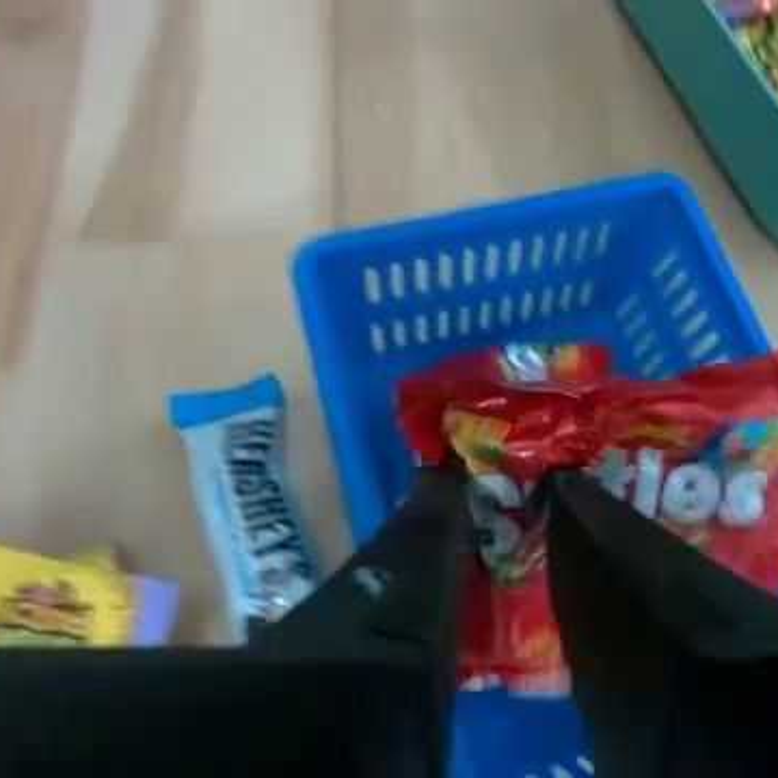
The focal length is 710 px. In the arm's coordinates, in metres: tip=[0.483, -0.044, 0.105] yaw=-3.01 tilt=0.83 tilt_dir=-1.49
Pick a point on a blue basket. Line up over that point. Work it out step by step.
Blue basket: at (588, 262)
Going straight down, the gripper lands at: (519, 503)
Error right in the picture ≈ 0.035 m
Error up in the picture ≈ 0.098 m
Picture right, in the arm's axes = (cos(yaw), sin(yaw)) = (cos(-3.01), sin(-3.01)) = (-0.991, -0.131)
Picture up, in the arm's axes = (-sin(yaw), cos(yaw)) = (0.131, -0.991)
Move = error right · picture right + error up · picture up = 0.035 · (-0.991, -0.131) + 0.098 · (0.131, -0.991) = (-0.022, -0.102) m
Goal = tip + move = (0.483, -0.044) + (-0.022, -0.102) = (0.461, -0.146) m
Length of the move = √((-0.022)² + (-0.102)²) = 0.104 m
Lined up already (within 0.02 m)? 0.104 ≥ 0.02, so no
